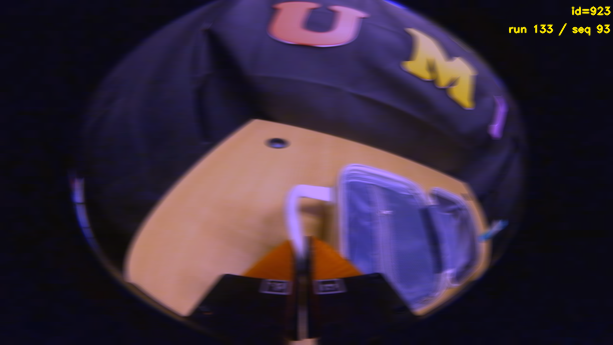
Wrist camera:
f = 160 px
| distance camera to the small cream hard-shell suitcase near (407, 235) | 17.9cm |
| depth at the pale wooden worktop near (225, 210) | 19.0cm |
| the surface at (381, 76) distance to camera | 32.0cm |
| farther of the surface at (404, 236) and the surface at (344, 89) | the surface at (344, 89) |
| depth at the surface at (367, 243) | 16.4cm |
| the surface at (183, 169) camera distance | 45.6cm |
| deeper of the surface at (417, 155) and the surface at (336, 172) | the surface at (417, 155) |
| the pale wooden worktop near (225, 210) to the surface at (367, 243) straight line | 19.7cm |
